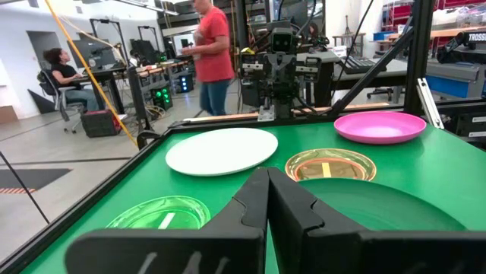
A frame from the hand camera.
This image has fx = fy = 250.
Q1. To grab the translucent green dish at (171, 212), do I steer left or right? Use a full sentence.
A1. With respect to the fingers, the translucent green dish at (171, 212) is located on the left.

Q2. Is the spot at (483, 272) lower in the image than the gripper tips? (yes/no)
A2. Yes.

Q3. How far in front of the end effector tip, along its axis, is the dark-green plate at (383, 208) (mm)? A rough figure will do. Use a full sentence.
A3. The gripper's remaining advance to be level with the dark-green plate at (383, 208) is 182 mm.

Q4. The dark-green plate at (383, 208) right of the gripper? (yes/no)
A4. yes

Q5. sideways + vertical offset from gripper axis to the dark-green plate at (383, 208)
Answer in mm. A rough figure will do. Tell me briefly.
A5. It's 176 mm right and 144 mm down.

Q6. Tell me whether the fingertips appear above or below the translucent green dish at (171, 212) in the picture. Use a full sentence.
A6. The fingertips appear above the translucent green dish at (171, 212) in the picture.

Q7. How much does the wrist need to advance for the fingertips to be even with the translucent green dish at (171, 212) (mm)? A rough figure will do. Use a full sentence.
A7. The gripper's remaining advance to be level with the translucent green dish at (171, 212) is 236 mm.

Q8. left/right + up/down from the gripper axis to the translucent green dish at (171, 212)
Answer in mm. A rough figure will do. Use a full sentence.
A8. It's 130 mm left and 190 mm down in the gripper's frame.

